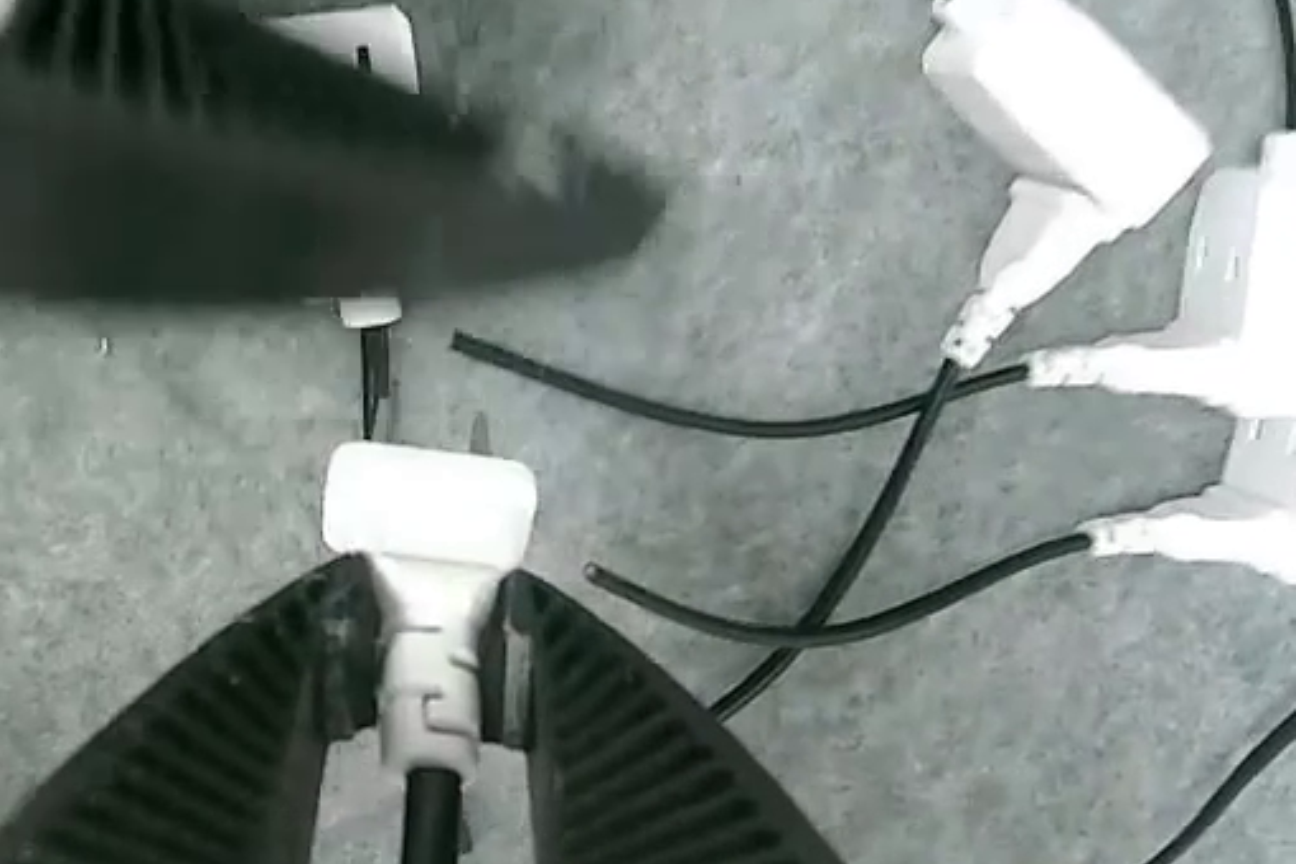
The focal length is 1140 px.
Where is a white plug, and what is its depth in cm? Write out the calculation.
Position in the image: (440, 522)
Opposite edges: (396, 770), (436, 450)
Apparent size = √((436 − 396)² + (770 − 450)²) = 322 px
Physical size ≈ 3.6 cm
Depth = focal length × physical size / apparent size = 1140 × 3.6 / 322 = 12.7 cm
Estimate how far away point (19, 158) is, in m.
0.080
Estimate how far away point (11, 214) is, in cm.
8.2
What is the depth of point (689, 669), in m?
0.268
